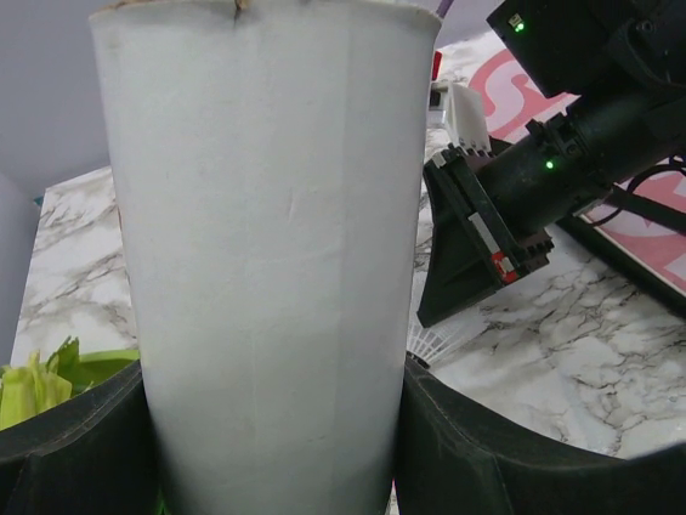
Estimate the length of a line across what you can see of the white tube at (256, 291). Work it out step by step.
Real size ≈ 5.4 cm
Opposite edges: (131, 291), (409, 291)
Size in pixels = 409 - 131 = 278 px
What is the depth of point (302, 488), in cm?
9.2
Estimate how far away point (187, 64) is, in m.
0.07
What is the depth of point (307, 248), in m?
0.08
